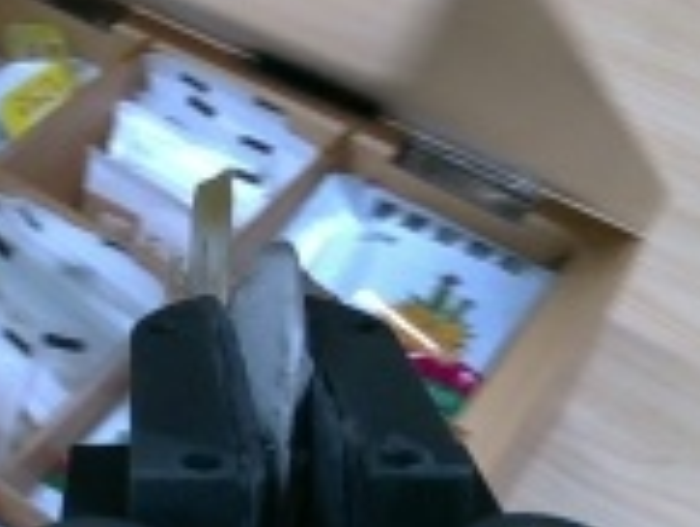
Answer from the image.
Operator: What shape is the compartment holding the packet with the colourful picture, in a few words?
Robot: Roughly rectangular, with straight sides
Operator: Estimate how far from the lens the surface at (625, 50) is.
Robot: About 45.9 centimetres.
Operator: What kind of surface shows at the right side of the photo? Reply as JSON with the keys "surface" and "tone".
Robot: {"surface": "wood-grain tabletop or floor", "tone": "light"}
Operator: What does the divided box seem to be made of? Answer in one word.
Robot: Wood
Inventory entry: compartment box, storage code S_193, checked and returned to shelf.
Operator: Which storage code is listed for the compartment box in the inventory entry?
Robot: The storage code listed is S_193.
